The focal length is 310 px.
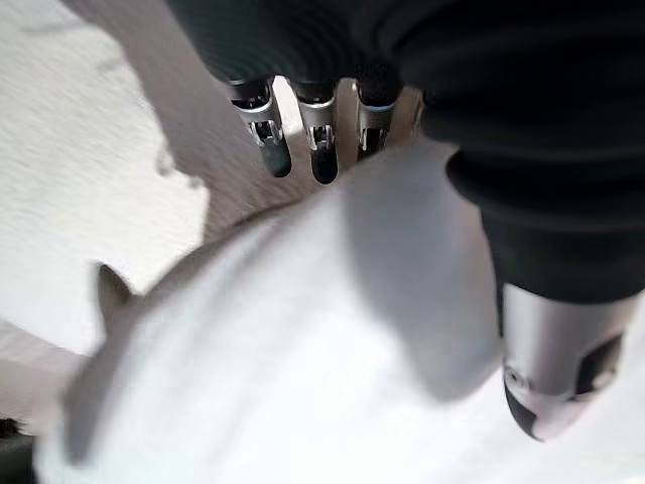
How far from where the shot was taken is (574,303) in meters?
0.067

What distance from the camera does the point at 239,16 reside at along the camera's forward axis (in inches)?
2.65

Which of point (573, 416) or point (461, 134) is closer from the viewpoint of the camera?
point (461, 134)

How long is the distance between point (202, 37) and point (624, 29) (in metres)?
0.082

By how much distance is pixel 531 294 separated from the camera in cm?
7.1

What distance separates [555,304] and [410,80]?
5.6 cm

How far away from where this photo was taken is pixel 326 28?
0.067m

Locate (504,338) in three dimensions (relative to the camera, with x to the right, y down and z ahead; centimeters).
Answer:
(4.7, 2.1, 8.5)

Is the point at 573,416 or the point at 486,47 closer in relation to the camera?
the point at 486,47

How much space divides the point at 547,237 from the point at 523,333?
0.029 m

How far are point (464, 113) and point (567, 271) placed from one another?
37 mm

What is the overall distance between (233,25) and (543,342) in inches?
3.99

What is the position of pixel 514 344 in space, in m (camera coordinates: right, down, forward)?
(0.048, 0.022, 0.081)

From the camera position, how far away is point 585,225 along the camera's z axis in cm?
5.5

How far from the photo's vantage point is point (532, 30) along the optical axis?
0.145 ft

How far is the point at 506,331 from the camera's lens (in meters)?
0.083

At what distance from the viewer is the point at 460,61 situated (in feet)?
0.172

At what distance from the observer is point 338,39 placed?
69 mm

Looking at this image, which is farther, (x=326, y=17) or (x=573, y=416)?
(x=573, y=416)

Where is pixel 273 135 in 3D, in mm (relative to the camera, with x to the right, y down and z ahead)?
(-25, -55, 140)

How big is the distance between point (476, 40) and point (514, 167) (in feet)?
0.074
